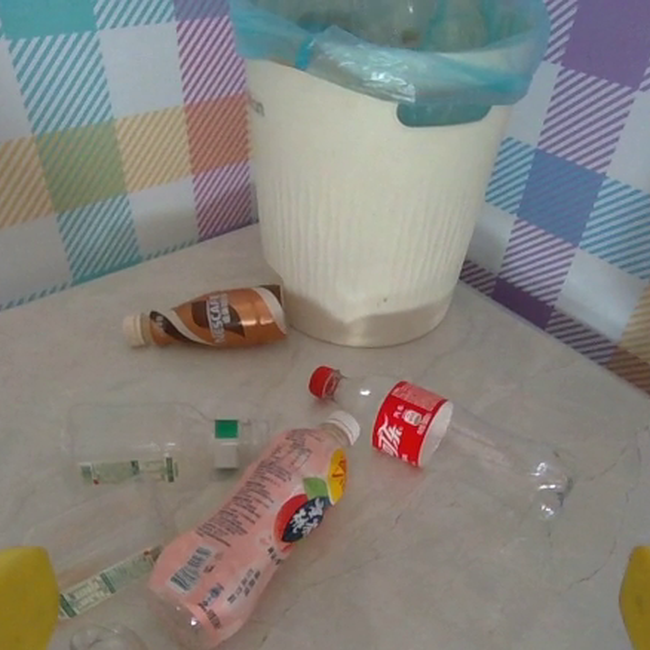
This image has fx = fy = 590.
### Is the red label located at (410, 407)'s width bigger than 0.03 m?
Yes.

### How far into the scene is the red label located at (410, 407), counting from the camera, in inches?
About 19.1 in.

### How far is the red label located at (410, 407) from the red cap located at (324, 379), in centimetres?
About 9.4 cm.

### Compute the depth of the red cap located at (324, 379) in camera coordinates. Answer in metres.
About 0.542 m.

